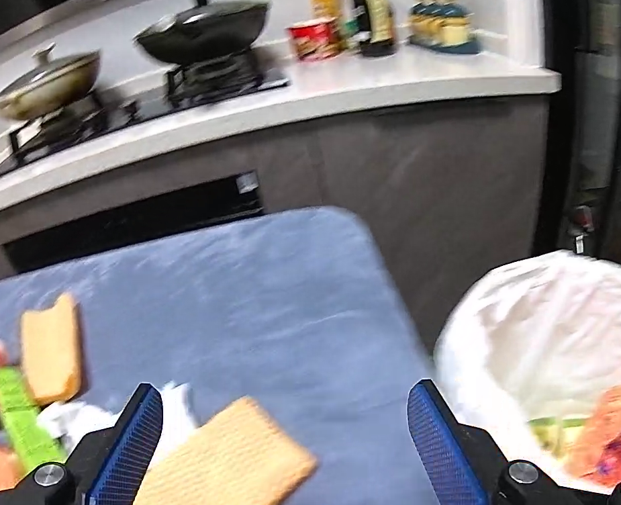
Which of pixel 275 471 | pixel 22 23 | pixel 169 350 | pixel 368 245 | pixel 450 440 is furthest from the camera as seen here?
pixel 22 23

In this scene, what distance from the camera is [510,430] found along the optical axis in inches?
8.44

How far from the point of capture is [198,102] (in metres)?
0.777

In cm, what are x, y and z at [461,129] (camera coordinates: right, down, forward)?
(29.5, -24.3, 75.3)

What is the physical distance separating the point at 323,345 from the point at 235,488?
131mm

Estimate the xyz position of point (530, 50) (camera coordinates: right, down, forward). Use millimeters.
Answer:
(478, -444, 734)

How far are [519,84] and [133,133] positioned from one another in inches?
29.31

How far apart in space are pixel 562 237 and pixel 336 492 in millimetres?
982

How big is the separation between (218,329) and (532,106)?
2.506 feet

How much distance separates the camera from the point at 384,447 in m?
0.232

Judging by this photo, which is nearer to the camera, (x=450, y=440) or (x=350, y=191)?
(x=450, y=440)

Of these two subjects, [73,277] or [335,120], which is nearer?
[73,277]

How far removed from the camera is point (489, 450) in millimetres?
79

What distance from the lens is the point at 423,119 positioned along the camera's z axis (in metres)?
0.733

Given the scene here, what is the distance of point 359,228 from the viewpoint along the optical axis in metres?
0.440

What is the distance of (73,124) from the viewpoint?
868 millimetres

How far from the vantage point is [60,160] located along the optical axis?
2.265 feet

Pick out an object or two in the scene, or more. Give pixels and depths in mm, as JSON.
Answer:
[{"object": "orange packet", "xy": [619, 432], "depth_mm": 278}, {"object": "white bag", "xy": [579, 371], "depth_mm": 386}]
